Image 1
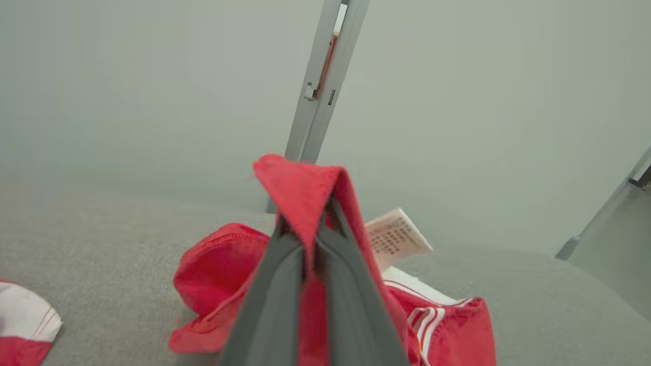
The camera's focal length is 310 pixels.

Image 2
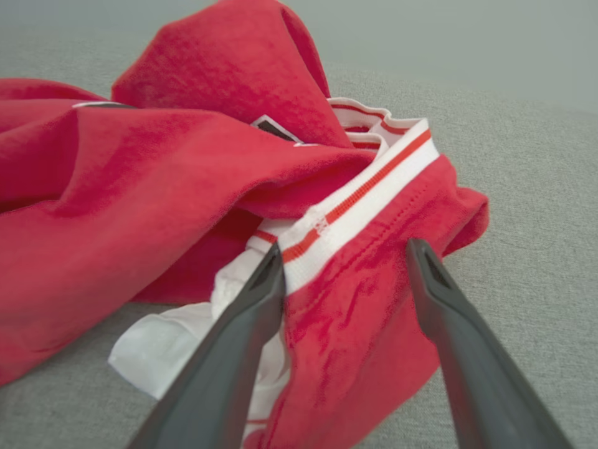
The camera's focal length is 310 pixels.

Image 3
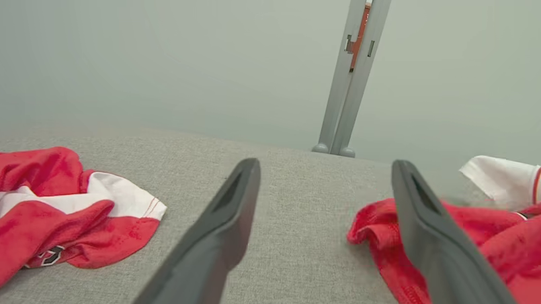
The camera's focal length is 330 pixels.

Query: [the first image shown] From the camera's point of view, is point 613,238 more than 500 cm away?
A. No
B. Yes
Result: A
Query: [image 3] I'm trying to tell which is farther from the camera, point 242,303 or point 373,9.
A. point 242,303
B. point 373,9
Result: B
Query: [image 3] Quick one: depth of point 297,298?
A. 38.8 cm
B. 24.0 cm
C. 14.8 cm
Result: B
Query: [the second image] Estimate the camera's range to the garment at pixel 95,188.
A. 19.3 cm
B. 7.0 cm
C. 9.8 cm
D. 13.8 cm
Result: D
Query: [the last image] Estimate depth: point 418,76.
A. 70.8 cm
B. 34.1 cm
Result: A
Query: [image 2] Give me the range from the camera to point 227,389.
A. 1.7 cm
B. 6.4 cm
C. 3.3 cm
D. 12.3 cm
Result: B
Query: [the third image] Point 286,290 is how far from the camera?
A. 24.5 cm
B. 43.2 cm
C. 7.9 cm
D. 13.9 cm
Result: A
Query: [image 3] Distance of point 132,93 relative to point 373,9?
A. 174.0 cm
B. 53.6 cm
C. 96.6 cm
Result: B
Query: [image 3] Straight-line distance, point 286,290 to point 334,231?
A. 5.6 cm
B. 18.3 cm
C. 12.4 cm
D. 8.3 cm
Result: D
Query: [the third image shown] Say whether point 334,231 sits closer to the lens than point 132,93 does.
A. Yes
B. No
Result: A
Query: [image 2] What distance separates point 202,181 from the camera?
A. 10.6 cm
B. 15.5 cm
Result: A
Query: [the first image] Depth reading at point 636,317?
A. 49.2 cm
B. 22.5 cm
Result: A
